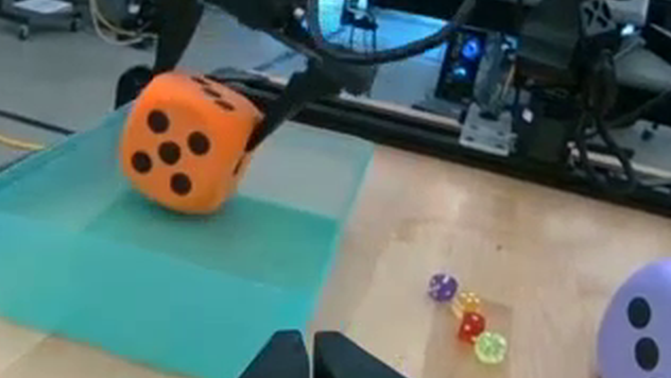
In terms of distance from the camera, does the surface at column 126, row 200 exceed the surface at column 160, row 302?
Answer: yes
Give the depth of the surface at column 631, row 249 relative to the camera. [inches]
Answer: roughly 24.2 inches
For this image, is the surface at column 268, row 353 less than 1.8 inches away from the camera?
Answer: no
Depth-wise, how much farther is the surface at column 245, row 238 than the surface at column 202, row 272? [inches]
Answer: roughly 6.4 inches
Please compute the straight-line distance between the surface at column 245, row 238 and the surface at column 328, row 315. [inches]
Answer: roughly 3.9 inches
